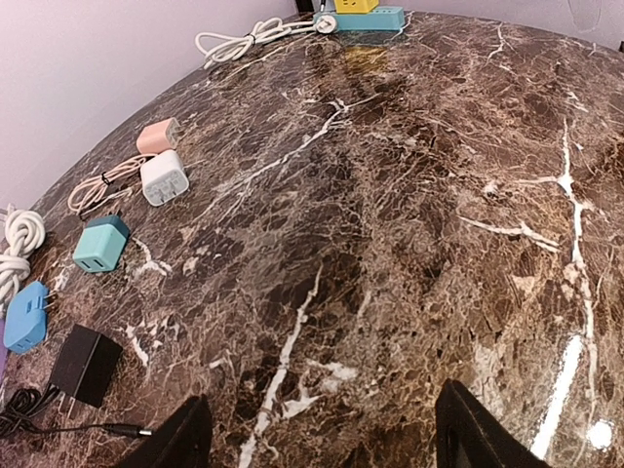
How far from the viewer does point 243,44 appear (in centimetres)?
51.2

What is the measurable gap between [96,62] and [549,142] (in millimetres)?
629

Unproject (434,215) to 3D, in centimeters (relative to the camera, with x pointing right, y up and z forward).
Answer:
(8.7, 1.3, 21.1)

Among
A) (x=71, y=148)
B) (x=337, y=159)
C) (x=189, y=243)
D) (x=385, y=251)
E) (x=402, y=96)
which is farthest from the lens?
(x=71, y=148)

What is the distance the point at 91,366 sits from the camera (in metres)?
0.173

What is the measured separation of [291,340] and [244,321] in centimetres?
3.3

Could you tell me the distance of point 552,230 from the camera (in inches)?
7.02

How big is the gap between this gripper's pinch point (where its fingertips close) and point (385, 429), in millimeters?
70

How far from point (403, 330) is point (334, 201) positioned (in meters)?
0.109

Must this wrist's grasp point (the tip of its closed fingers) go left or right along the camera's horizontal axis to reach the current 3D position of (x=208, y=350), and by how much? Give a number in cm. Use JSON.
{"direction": "left", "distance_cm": 6.0}

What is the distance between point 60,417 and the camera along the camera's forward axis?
173mm

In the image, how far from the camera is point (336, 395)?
155 millimetres

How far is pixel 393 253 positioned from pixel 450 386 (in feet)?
0.403

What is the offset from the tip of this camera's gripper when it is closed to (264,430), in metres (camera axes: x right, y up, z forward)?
(-0.023, -0.046, 0.058)

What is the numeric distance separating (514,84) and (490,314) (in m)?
0.281

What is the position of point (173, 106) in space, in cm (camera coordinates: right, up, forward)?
(-19.7, 19.4, 45.4)

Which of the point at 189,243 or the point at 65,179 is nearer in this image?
the point at 189,243

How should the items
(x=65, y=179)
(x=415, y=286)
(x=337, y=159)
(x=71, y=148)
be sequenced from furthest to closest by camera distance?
(x=71, y=148) > (x=65, y=179) > (x=337, y=159) > (x=415, y=286)

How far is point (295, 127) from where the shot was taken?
320 millimetres

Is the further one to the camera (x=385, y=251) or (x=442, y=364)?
(x=385, y=251)

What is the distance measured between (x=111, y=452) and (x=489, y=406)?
0.712ft

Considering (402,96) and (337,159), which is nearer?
(337,159)

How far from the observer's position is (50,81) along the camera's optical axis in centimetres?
38.3

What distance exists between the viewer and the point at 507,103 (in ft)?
0.894

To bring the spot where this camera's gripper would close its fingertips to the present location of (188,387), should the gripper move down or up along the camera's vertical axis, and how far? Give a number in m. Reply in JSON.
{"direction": "down", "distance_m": 0.035}

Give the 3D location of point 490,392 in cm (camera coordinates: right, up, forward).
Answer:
(9.2, -7.7, 13.4)

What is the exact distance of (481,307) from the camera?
0.537ft
